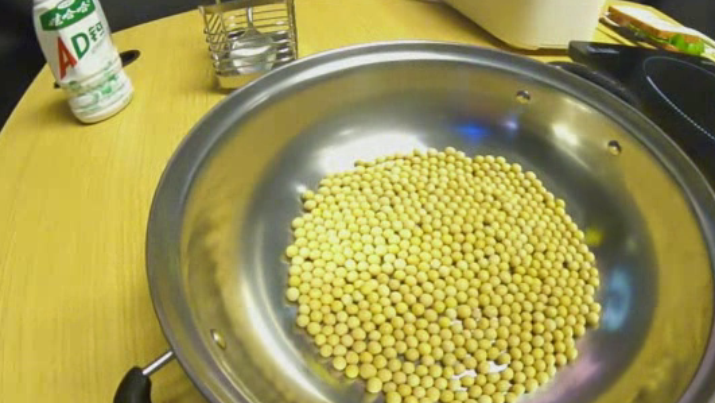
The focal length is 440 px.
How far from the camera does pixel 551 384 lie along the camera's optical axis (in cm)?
16.0

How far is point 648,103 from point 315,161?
268 millimetres

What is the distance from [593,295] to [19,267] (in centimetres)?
36.6

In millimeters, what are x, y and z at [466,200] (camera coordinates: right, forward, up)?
(60, 232, 2)

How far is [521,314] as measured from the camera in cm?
18.6

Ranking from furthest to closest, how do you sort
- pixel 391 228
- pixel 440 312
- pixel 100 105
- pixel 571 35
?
pixel 571 35, pixel 100 105, pixel 391 228, pixel 440 312

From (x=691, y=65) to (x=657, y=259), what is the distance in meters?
0.358

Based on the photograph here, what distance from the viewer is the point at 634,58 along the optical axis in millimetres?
342

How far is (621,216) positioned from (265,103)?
202 mm

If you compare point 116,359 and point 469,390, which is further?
point 116,359

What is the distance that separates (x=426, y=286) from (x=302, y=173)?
9.5 cm

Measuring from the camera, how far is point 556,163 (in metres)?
0.239

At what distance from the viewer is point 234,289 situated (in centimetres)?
17.4

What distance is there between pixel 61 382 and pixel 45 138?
292mm

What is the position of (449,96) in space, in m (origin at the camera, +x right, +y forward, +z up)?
(0.053, 0.250, 0.074)

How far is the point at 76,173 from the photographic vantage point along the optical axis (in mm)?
305

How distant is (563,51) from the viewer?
1.383ft

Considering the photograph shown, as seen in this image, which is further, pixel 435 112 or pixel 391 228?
pixel 435 112

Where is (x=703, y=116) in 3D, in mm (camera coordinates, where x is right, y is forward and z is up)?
(293, 281, 104)

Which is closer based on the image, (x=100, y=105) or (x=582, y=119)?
(x=582, y=119)

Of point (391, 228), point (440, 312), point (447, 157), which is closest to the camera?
point (440, 312)

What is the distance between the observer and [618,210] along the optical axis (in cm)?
21.1

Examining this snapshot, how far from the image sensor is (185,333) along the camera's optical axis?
0.122 metres
